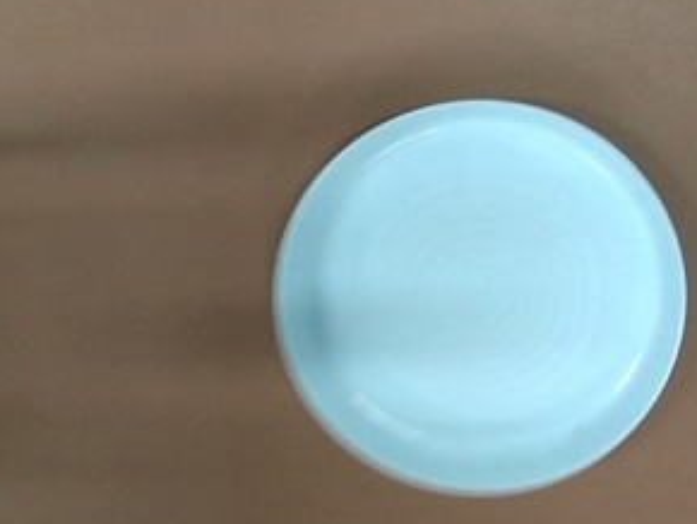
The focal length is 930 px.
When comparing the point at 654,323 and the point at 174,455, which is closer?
the point at 654,323

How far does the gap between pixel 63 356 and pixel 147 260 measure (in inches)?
2.75

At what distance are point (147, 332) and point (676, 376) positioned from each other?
0.259m

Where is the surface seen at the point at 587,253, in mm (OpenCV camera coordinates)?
(110, -4, 420)

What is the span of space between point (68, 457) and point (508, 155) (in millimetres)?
276

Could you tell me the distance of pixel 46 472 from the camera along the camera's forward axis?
49.9cm

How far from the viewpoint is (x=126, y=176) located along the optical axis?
1.486 feet

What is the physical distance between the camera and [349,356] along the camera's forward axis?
45.1 centimetres

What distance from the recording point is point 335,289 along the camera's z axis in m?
0.444

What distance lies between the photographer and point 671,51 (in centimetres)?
39.7

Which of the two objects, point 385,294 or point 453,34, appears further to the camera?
point 385,294

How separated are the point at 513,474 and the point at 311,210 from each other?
159 mm

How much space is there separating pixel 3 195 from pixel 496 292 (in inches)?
9.55

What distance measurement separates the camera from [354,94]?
426 mm

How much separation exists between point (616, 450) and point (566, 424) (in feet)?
0.104

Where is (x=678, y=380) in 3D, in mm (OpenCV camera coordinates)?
(158, 57, 432)

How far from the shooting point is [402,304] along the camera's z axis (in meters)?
0.442

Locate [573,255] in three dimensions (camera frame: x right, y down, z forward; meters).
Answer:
(0.103, -0.003, 0.421)

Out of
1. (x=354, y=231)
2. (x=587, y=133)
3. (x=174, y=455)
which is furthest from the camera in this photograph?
(x=174, y=455)

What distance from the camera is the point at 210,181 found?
1.466ft

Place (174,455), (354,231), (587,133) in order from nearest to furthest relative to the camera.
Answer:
(587,133), (354,231), (174,455)

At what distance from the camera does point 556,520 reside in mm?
459

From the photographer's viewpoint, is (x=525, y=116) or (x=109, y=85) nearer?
(x=525, y=116)
